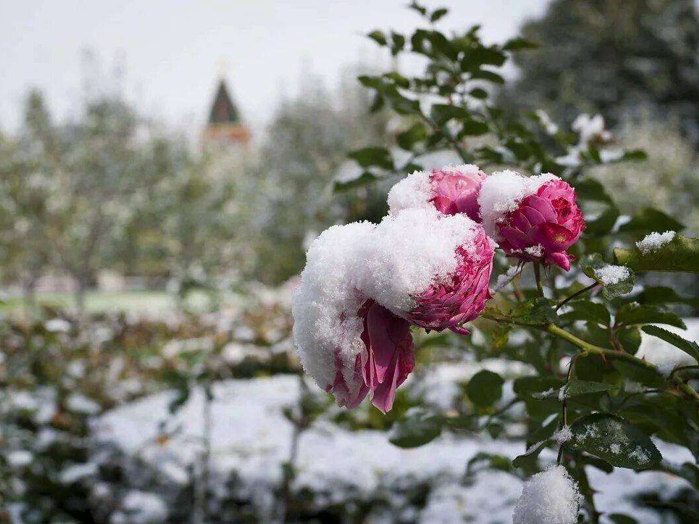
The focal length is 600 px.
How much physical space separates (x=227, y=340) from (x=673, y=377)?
163 centimetres

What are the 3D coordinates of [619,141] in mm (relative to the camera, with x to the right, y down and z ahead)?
(609, -272, 1369)

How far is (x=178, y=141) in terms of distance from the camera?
12026 mm

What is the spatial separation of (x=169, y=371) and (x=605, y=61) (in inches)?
683

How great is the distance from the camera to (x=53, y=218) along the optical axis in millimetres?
10630

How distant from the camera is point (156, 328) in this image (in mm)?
7672

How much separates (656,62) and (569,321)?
17.9m

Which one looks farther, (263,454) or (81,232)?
(81,232)

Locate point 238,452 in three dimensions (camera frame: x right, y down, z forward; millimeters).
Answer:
(-422, 723, 2257)

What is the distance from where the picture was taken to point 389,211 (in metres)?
0.55

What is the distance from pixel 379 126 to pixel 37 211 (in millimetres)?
6069

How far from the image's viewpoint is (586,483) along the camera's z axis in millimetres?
750

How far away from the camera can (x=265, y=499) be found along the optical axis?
2036 millimetres

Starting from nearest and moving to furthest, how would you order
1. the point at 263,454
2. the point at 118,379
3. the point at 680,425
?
1. the point at 680,425
2. the point at 263,454
3. the point at 118,379

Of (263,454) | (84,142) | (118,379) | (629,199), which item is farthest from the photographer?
(84,142)

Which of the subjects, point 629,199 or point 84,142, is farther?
point 84,142

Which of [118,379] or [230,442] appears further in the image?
[118,379]

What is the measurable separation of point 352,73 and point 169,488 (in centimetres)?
793

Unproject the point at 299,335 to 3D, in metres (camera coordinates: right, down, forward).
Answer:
(-0.04, 0.06, 0.45)

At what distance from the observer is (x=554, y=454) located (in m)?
1.65

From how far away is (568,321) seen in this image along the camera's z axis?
2.30ft

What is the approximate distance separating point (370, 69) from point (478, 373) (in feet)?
28.2

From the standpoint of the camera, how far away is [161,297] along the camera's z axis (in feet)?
65.3
